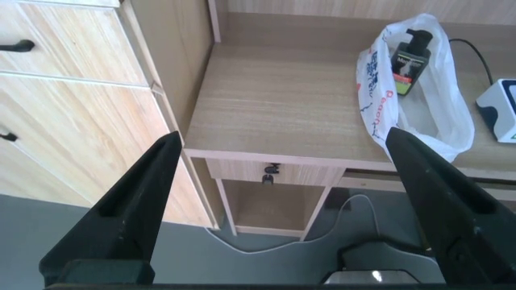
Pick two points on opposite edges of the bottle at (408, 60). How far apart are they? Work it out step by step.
True span: about 6.3 cm
Endpoints: (395, 52), (423, 69)
Span in the image = sqrt((423 - 395)^2 + (69 - 52)^2) = 33 px
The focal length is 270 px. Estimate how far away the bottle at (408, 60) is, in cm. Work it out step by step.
Depth = focal length * true span / span in the image = 270 * 6.3 / 33 = 51.5 cm
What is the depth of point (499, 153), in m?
0.495
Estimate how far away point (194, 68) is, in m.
0.588
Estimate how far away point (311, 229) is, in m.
1.131
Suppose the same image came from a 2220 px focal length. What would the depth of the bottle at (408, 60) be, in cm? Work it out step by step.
Depth = focal length * true span / span in the image = 2220 * 6.3 / 33 = 423.8 cm
